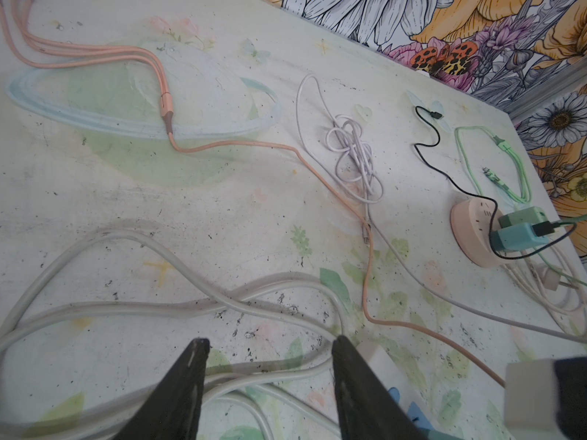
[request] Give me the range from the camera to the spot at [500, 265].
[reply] Close to 17.1 inches.
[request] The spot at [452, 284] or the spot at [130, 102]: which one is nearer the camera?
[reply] The spot at [130, 102] is nearer.
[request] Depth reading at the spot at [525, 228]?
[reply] The spot at [525, 228] sits about 14.1 inches away.
